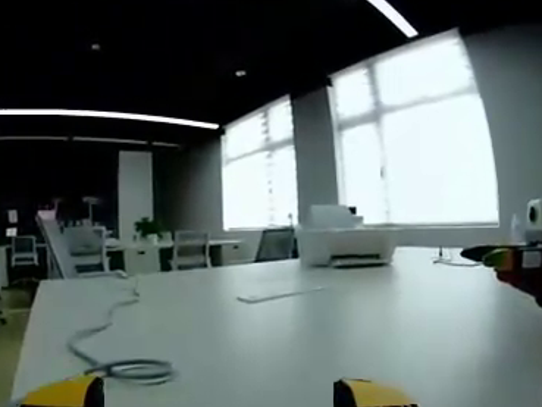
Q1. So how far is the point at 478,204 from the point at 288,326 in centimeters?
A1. About 251 cm.

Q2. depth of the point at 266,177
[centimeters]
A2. About 430 cm.

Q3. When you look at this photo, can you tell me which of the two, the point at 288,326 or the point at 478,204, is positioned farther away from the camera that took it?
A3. The point at 478,204.

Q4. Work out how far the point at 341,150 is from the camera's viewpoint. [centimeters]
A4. About 338 cm.

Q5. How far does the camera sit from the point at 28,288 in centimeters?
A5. About 370 cm.

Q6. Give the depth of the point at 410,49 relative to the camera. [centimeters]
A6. About 261 cm.

